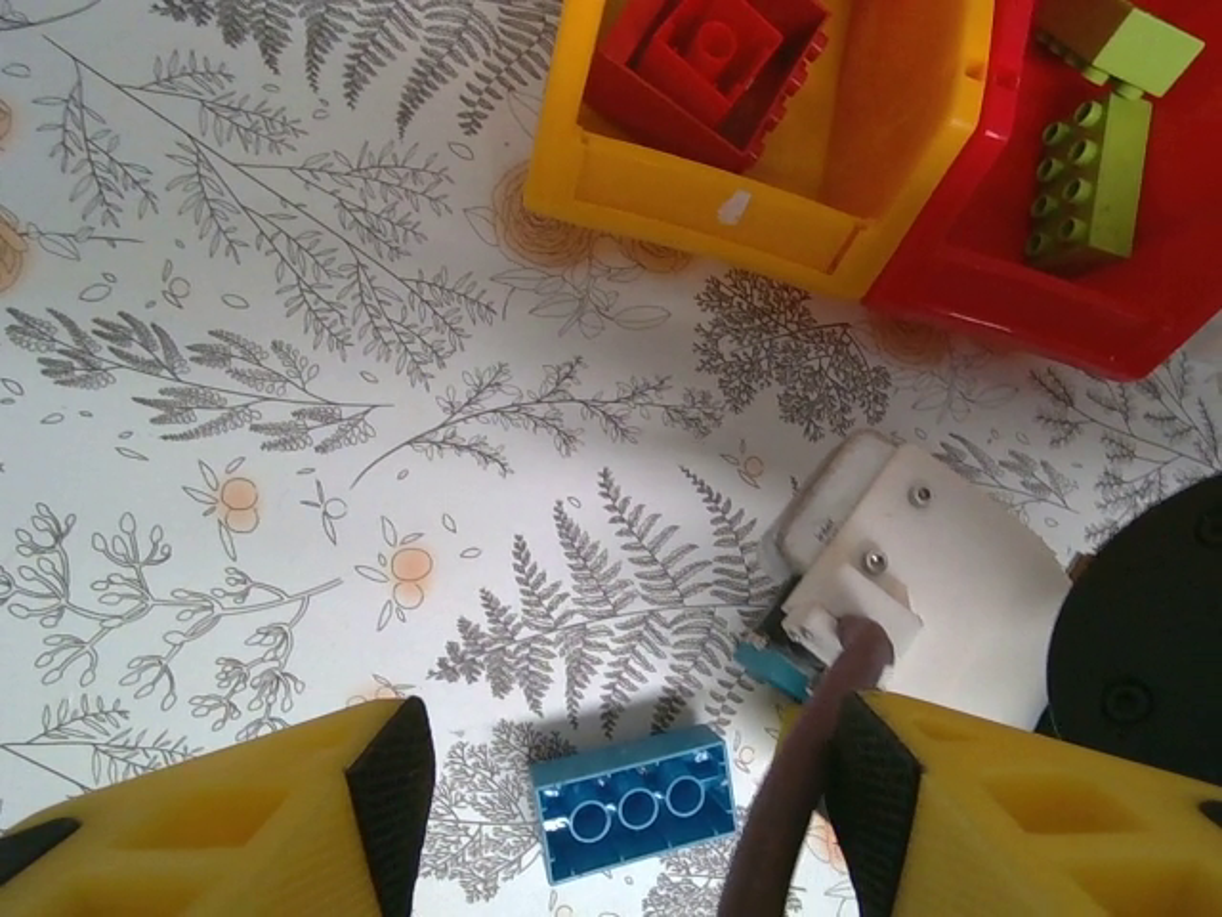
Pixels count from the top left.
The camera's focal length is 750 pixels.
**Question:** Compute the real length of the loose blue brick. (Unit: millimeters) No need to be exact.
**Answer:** about 63 mm

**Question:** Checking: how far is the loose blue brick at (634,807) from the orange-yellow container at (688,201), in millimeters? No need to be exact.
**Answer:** about 194 mm

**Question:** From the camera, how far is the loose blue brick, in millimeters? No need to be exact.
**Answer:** about 240 mm

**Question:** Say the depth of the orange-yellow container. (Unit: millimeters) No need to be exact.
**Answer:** about 232 mm

